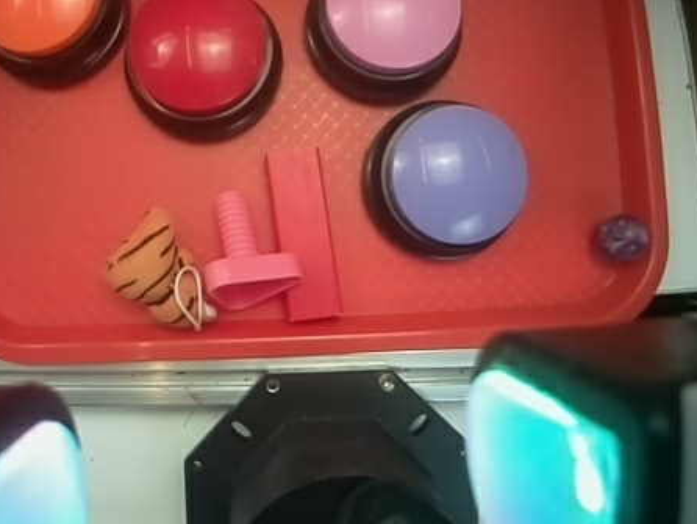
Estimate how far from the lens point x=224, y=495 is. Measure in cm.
25.1
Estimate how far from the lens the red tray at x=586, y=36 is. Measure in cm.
30.6
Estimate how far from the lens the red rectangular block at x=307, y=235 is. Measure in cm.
27.0
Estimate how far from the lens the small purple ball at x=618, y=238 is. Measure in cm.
29.7
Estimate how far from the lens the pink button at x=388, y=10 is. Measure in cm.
25.1
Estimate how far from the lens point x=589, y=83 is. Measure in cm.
30.8
